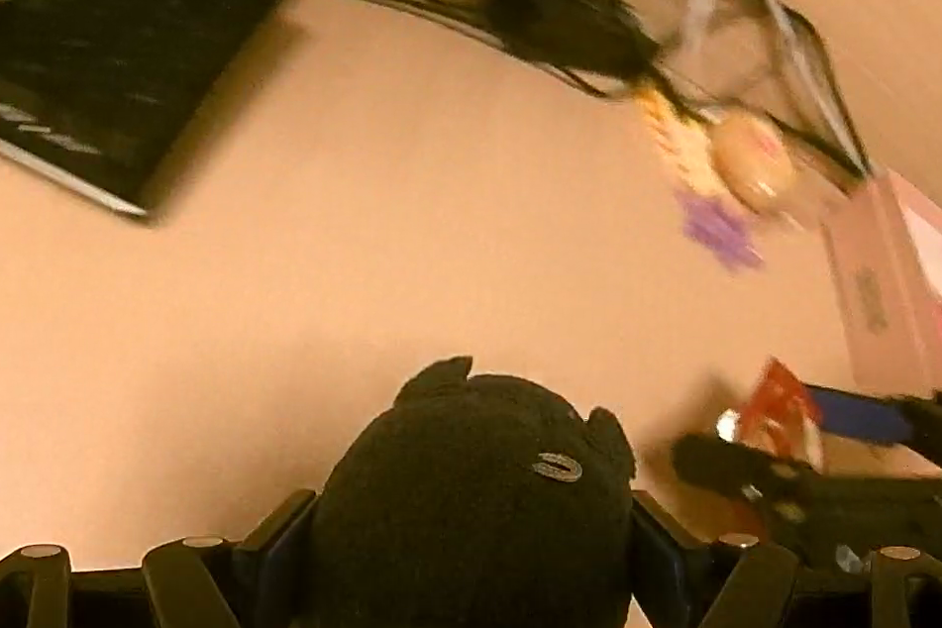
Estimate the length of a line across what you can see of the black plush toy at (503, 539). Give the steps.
Actual size: about 5.2 cm
Opposite edges: (309, 533), (629, 543)
Size in pixels = sqrt((629 - 309)^2 + (543 - 533)^2) = 320 px
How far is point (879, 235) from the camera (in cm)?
44.4
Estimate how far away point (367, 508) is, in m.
0.11
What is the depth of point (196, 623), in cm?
7.6
